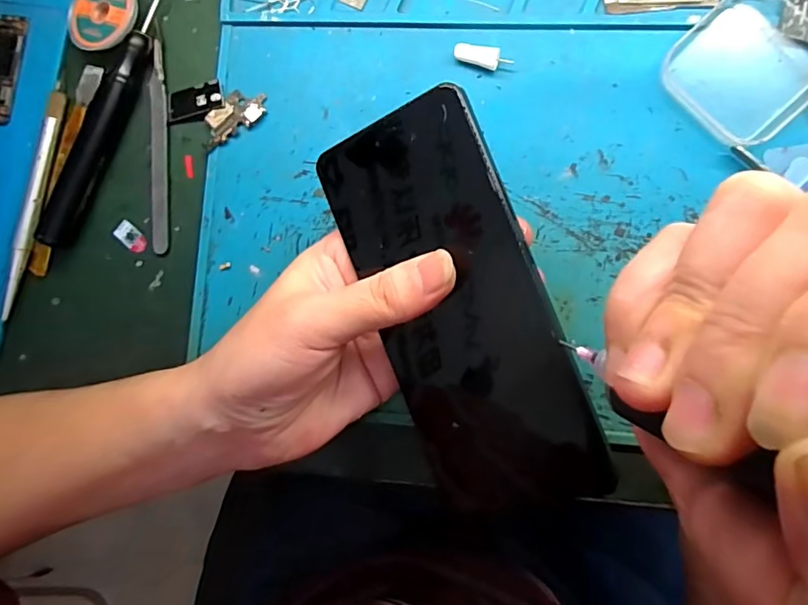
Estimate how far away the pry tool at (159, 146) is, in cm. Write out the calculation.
Edge pixels: (156, 34), (161, 256)
Actual size across the line of sight ≈ 12.3 cm
Apparent size = √((161 - 156)² + (256 - 34)²) = 222 px
Focal length ≈ 510 px
Depth = focal length · actual size / apparent size = 510 · 12.3 / 222 = 28.3 cm
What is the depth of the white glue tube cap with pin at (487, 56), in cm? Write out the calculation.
Edge pixels: (453, 51), (513, 63)
Actual size across the line of sight ≈ 3.2 cm
Apparent size = √((513 - 453)² + (63 - 51)²) = 61 px
Depth = focal length · actual size / apparent size = 510 · 3.2 / 61 = 26.8 cm
